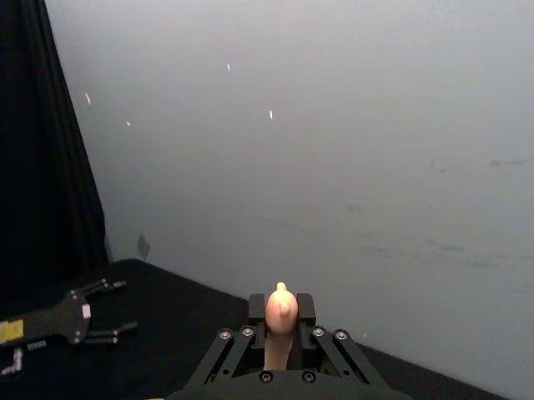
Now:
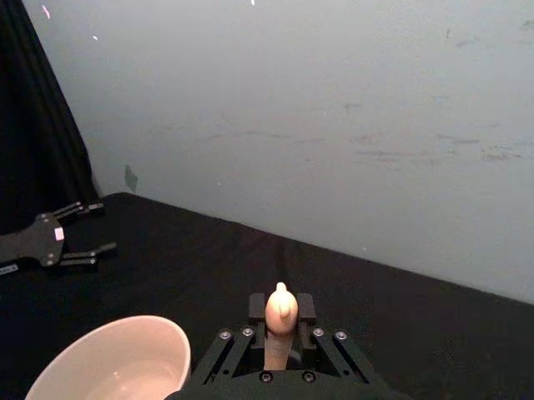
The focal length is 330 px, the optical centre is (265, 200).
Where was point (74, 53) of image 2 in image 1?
[106, 133]
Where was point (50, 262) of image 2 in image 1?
[77, 340]
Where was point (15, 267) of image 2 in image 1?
[44, 343]
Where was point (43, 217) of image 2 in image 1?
[72, 293]
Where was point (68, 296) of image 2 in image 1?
[80, 369]
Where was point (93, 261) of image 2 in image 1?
[115, 340]
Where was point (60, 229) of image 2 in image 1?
[87, 307]
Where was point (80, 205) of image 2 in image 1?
[105, 282]
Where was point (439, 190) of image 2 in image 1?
[432, 287]
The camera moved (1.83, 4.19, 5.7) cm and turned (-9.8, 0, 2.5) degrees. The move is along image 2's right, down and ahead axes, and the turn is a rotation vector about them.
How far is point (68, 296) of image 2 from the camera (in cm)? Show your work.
In image 1: (80, 369)
Lens distortion: small
Corrected for the turn = (80, 369) rotated by (9.8, 0, -2.5) degrees = (99, 310)
Disparity in x = 99 - 68 = 31 px
Pixels from centre = 99 - 265 = -166 px
Depth = (focal length · move right - pixels from centre · move ahead) / disparity = (330 · 1.83 - (-166) · 5.7) / 31 = (603.9 - (-946.2)) / 31 = 1550.1 / 31 = 50.0 cm
